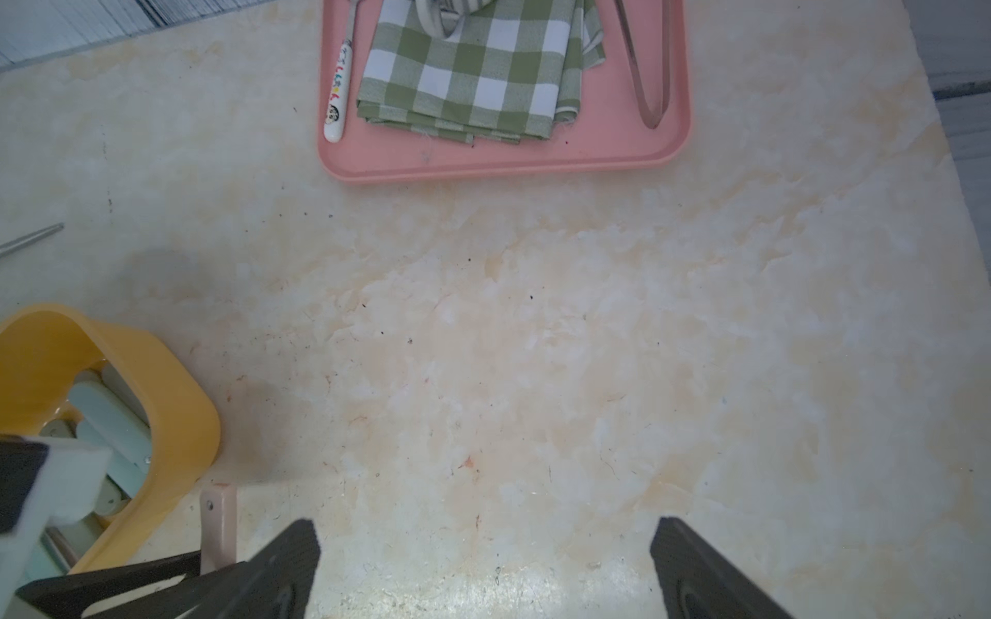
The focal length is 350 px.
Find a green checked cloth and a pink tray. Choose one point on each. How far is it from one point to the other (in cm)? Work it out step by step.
Green checked cloth: at (493, 80), depth ≈ 28.8 cm
Pink tray: at (607, 140), depth ≈ 28.6 cm
Offset in the image plane ≈ 10.5 cm
Depth offset = 28.8 − 28.6 = 0.2 cm
Distance = √(offset in the image plane² + depth offset²) = √(10.5² + 0.2²) = 10.5 cm
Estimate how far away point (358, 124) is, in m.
0.310
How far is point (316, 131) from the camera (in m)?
0.317
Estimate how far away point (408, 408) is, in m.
0.282
